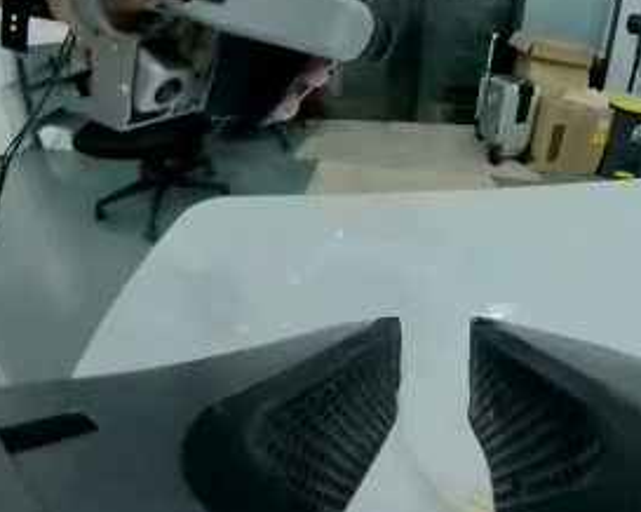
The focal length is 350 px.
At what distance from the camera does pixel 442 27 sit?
81.60 inches

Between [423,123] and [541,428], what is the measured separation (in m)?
2.75

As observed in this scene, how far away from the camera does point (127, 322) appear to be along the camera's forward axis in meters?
0.26

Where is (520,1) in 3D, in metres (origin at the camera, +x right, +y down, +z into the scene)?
(1.379, -1.819, 1.811)

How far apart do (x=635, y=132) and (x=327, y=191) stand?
75.56 inches

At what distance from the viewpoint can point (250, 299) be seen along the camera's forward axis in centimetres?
27.9

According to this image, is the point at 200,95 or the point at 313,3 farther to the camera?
the point at 200,95

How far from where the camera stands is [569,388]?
0.06 meters

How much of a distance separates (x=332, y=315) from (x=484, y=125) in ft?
7.07

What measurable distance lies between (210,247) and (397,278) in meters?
0.16

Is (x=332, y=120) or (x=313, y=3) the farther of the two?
(x=332, y=120)

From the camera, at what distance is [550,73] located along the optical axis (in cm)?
173.6

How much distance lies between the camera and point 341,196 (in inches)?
14.59

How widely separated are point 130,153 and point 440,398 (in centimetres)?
149.8

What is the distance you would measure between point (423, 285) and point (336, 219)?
116 millimetres

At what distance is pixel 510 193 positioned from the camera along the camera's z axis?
36.6 cm

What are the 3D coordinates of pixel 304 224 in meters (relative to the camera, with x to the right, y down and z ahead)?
(-0.016, -0.030, 0.349)

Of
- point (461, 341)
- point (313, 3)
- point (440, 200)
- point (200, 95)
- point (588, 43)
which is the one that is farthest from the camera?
point (588, 43)

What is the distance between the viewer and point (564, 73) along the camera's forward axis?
1.72 meters

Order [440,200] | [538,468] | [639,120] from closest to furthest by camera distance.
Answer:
1. [538,468]
2. [440,200]
3. [639,120]

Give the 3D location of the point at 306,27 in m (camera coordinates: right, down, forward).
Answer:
(-0.010, -0.082, 0.114)

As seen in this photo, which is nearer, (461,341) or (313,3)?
(313,3)

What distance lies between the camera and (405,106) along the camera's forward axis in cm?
249.6
